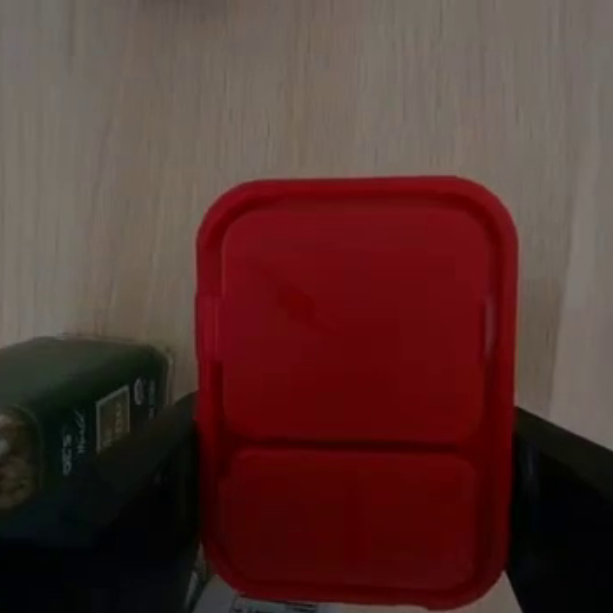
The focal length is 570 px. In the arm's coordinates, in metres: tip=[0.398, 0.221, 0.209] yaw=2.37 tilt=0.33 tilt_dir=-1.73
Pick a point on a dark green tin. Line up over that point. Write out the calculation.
Dark green tin: at (60, 421)
Going straight down, the gripper lands at: (343, 420)
Error right in the image ≈ -0.052 m
Error up in the image ≈ 0.001 m
Image right, in the arm's axes = (cos(yaw), sin(yaw)) = (cos(2.37), sin(2.37)) = (-0.717, 0.697)
Image up, in the arm's axes = (-sin(yaw), cos(yaw)) = (-0.697, -0.717)
Move = error right × image right + error up × image up = -0.052 × (-0.717, 0.697) + 0.001 × (-0.697, -0.717) = (0.037, -0.037) m
New position = tip + move = (0.398, 0.221) + (0.037, -0.037) = (0.435, 0.184) m
Length of the move = √(0.037² + (-0.037)²) = 0.052 m
Already lined up (within 0.02 m)? 0.052 ≥ 0.02, so no
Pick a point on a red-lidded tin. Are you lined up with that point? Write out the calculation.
Red-lidded tin: at (352, 389)
Going straight down, the gripper lands at: (343, 420)
Error right in the image ≈ 0.004 m
Error up in the image ≈ 0.012 m
Image right, in the arm's axes = (cos(yaw), sin(yaw)) = (cos(2.37), sin(2.37)) = (-0.717, 0.697)
Image up, in the arm's axes = (-sin(yaw), cos(yaw)) = (-0.697, -0.717)
Move = error right × image right + error up × image up = 0.004 × (-0.717, 0.697) + 0.012 × (-0.697, -0.717) = (-0.011, -0.006) m
New position = tip + move = (0.398, 0.221) + (-0.011, -0.006) = (0.387, 0.215) m
Length of the move = √((-0.011)² + (-0.006)²) = 0.013 m
Lined up (within 0.02 m)? 0.013 < 0.02, so yes
